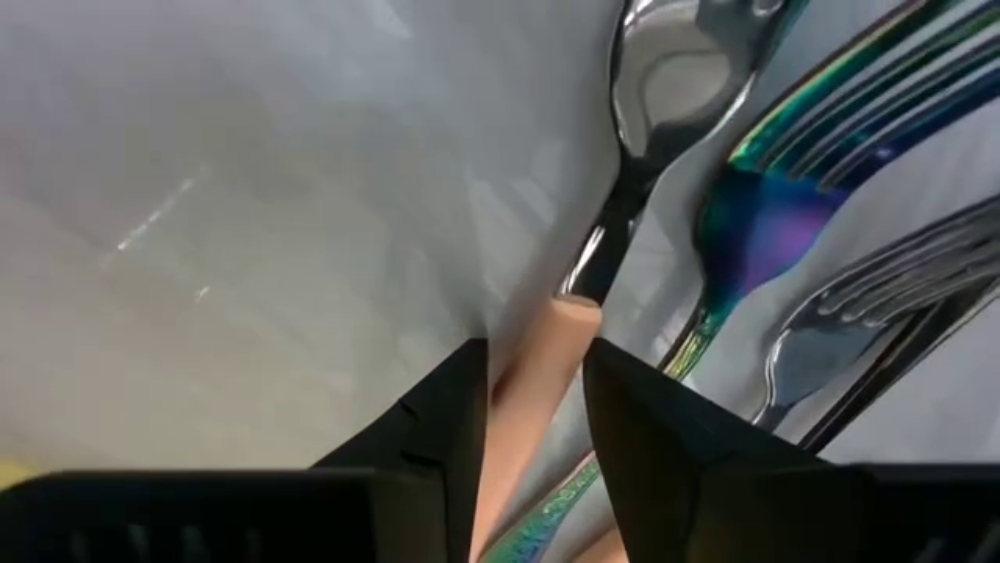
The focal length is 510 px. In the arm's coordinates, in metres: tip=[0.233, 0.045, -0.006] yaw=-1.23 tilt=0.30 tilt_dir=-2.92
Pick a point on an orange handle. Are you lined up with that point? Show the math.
Orange handle: at (532, 393)
Going straight down, the gripper lands at: (547, 368)
Gap right in the image ≈ -0.002 m
Gap up in the image ≈ -0.007 m
Image right, in the arm's axes = (cos(yaw), sin(yaw)) = (cos(-1.23), sin(-1.23)) = (0.334, -0.942)
Image up, in the arm's axes = (-sin(yaw), cos(yaw)) = (0.942, 0.334)
Move = gap right · image right + gap up · image up = -0.002 · (0.334, -0.942) + (-0.007) · (0.942, 0.334) = (-0.007, 0.000) m
Goal = tip + move = (0.233, 0.045) + (-0.007, 0.000) = (0.226, 0.045) m
Length of the move = √((-0.007)² + 0.000²) = 0.007 m
Lined up (within 0.02 m)? 0.007 < 0.02, so yes
